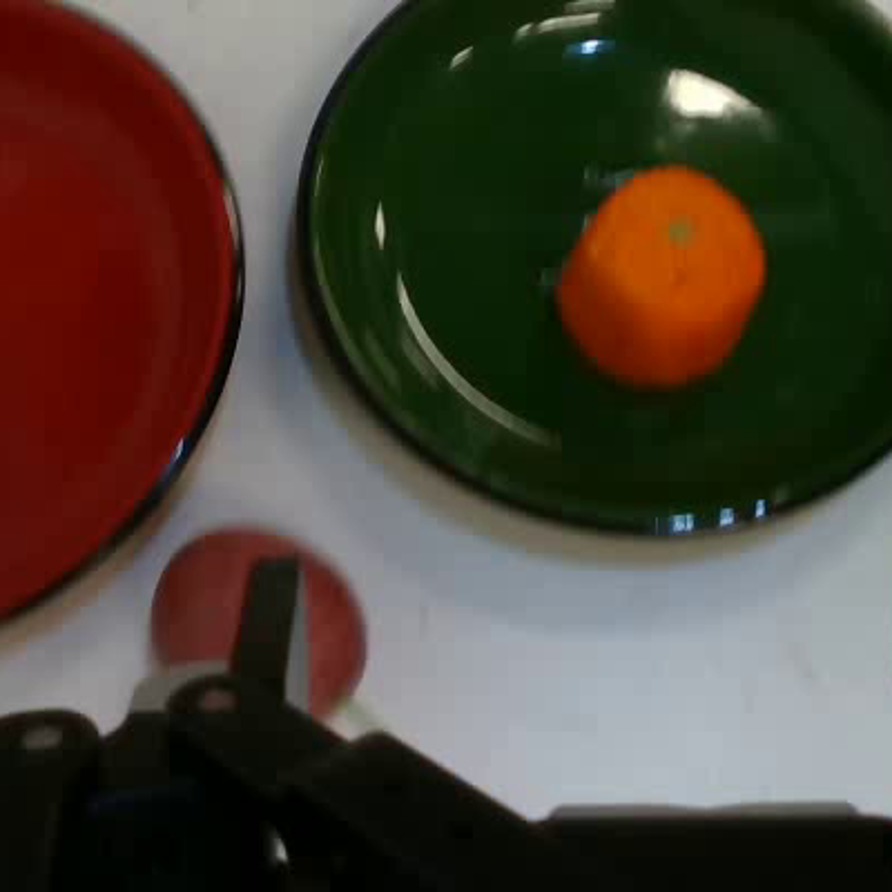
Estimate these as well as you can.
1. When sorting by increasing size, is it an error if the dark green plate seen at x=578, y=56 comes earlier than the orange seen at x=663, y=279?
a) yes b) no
a) yes
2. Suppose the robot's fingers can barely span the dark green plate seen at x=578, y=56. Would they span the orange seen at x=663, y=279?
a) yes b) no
a) yes
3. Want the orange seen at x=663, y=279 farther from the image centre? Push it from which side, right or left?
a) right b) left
b) left
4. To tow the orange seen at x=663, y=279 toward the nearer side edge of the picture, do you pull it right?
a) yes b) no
a) yes
